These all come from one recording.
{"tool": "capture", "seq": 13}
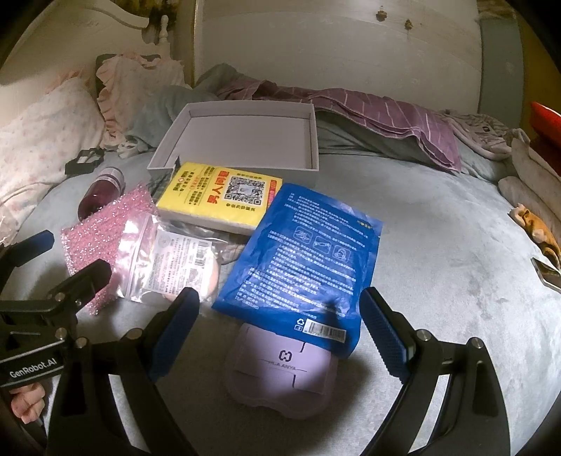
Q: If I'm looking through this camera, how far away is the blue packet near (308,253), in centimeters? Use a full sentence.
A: From where the picture was taken, the blue packet near (308,253) is about 15.6 cm away.
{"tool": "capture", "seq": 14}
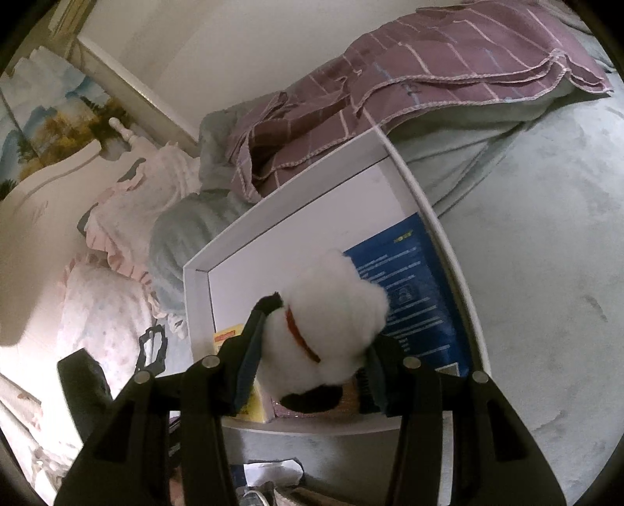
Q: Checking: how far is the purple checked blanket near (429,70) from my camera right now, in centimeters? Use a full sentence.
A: The camera sees the purple checked blanket near (429,70) at a depth of 14.0 cm.
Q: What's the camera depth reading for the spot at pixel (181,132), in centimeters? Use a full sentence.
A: Seen from the camera, the spot at pixel (181,132) lies at a depth of 93.4 cm.
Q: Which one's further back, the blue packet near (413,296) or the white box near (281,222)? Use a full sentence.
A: Ranking the blue packet near (413,296) and the white box near (281,222) by depth, the farther comes out as the white box.
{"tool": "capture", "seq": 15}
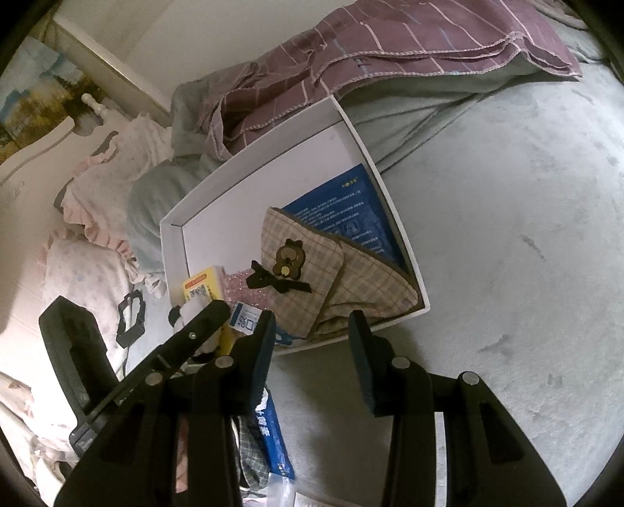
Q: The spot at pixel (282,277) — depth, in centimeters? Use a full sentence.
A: The spot at pixel (282,277) appears at a camera distance of 16.6 cm.
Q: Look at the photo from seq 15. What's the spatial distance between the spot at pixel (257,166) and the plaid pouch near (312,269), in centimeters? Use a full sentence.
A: The spot at pixel (257,166) and the plaid pouch near (312,269) sit about 15.7 cm from each other.
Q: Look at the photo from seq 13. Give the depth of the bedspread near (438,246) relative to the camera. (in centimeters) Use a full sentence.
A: The distance between the lens and the bedspread near (438,246) is 21.3 cm.
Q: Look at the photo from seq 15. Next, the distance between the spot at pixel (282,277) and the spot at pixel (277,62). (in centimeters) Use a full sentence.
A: Measured in 3D, the distance from the spot at pixel (282,277) to the spot at pixel (277,62) is 71.6 cm.
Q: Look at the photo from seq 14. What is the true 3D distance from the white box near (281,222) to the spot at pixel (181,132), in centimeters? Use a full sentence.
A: A straight line from the white box near (281,222) to the spot at pixel (181,132) would be 108.1 cm long.
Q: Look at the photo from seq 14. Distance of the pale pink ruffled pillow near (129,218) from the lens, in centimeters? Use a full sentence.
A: The range from the camera to the pale pink ruffled pillow near (129,218) is 60.2 cm.
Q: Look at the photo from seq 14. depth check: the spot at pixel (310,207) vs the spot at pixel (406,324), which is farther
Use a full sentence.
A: Between the spot at pixel (310,207) and the spot at pixel (406,324), the one lying at greater depth is the spot at pixel (310,207).
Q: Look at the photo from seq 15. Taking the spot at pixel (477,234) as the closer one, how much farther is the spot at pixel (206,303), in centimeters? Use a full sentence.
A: The depth of the spot at pixel (206,303) minus the depth of the spot at pixel (477,234) comes out to 6.4 cm.
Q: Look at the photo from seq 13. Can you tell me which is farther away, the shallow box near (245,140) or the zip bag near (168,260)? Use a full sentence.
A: In terms of distance to the camera, between the shallow box near (245,140) and the zip bag near (168,260) the larger belongs to the shallow box.
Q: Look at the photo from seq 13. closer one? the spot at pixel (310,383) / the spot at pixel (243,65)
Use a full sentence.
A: Of the spot at pixel (310,383) and the spot at pixel (243,65), the one in front from the camera's view is the spot at pixel (310,383).
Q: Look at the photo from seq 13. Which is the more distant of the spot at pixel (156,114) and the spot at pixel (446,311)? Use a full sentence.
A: Of the spot at pixel (156,114) and the spot at pixel (446,311), the camera is farther from the spot at pixel (156,114).
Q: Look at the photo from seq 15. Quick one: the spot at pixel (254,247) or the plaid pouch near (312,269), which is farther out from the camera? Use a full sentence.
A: Out of the plaid pouch near (312,269) and the spot at pixel (254,247), the one further from the camera is the spot at pixel (254,247).
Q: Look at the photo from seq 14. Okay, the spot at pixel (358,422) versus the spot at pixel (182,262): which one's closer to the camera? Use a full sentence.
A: Between the spot at pixel (358,422) and the spot at pixel (182,262), the one that comes first in depth is the spot at pixel (358,422).
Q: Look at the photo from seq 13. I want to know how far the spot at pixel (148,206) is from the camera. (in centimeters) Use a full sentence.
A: From where the picture was taken, the spot at pixel (148,206) is about 16.4 cm away.
